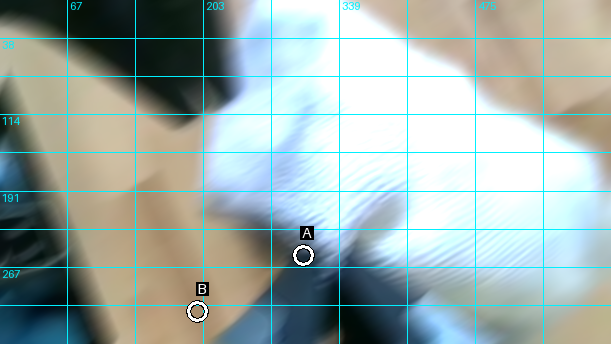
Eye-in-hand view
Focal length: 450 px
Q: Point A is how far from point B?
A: 0.228m
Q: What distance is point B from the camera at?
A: 0.296m
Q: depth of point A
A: 0.093m
